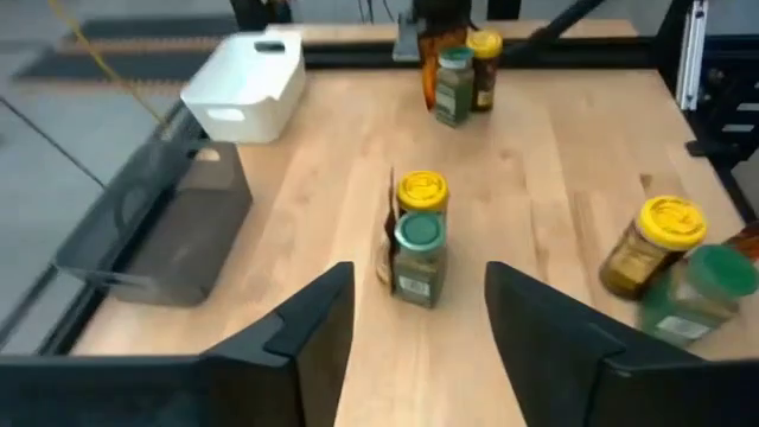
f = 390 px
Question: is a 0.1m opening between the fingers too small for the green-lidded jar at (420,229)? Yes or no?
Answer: No.

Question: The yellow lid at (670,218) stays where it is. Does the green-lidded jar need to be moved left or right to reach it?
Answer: Right.

